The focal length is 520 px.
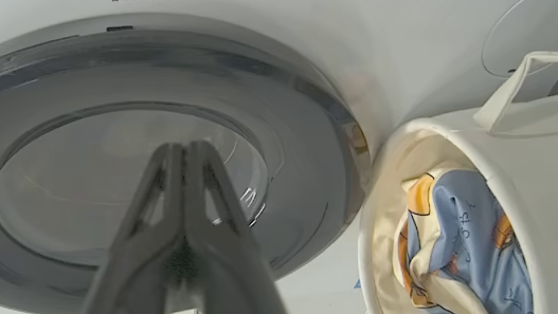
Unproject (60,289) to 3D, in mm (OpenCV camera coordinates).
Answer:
(-276, 169, 654)

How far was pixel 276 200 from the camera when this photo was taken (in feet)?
1.99

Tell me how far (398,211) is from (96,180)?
1.150ft

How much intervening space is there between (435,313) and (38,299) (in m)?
0.46

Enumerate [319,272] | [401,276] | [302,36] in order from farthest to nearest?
[319,272]
[401,276]
[302,36]

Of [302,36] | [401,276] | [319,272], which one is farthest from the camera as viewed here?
[319,272]

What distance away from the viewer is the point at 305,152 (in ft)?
1.71

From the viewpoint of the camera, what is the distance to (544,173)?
439 mm

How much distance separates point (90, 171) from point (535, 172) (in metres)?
0.42

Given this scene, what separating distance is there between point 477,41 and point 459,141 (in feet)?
0.39

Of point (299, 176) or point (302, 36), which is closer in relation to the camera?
point (302, 36)

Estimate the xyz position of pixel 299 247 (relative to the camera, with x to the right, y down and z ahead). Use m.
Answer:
(0.021, 0.107, 0.662)

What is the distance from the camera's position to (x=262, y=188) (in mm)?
594

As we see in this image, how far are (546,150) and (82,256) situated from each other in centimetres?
50.9

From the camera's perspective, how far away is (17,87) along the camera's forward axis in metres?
0.37

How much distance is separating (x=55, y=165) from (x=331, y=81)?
0.963 ft

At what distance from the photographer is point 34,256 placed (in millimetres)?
614

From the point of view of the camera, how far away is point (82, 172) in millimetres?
552

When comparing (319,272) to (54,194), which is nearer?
(54,194)

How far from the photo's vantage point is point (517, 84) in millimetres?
454

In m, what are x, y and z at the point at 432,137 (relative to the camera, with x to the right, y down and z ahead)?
(0.152, -0.022, 0.563)

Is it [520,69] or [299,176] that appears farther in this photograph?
[299,176]

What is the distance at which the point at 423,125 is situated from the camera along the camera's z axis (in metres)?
0.51
